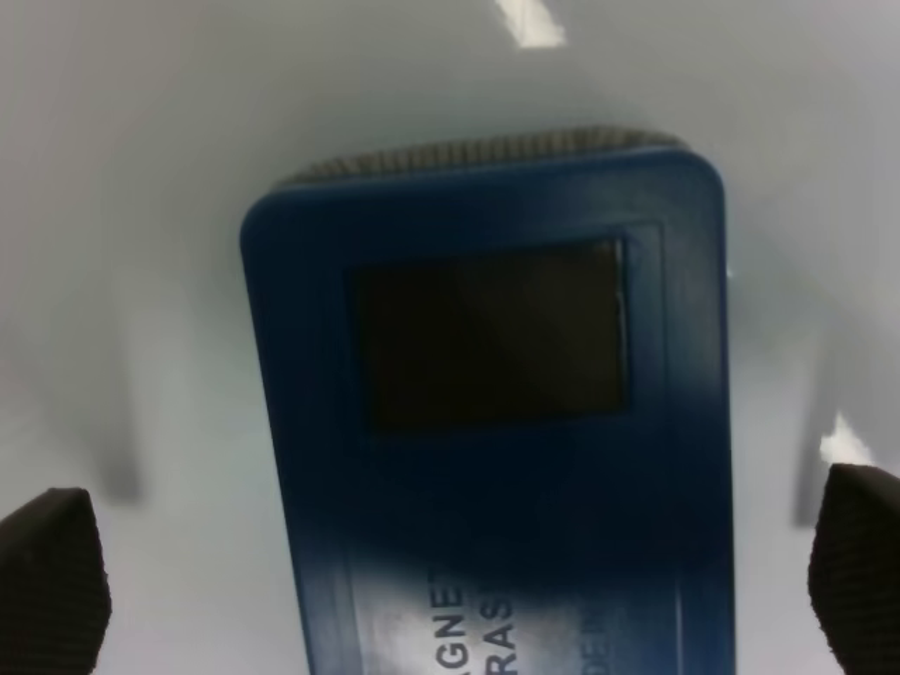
Q1. Guess the length of the black rectangular inset. Measure in inches.
A1. Approx. 1.2 inches

Q2. Quick check: width of the black rectangular inset? Measure in inches.
A2. Approx. 0.8 inches

Q3. What depth does the camera see the board eraser at? Measure in inches.
A3. Approx. 3.8 inches

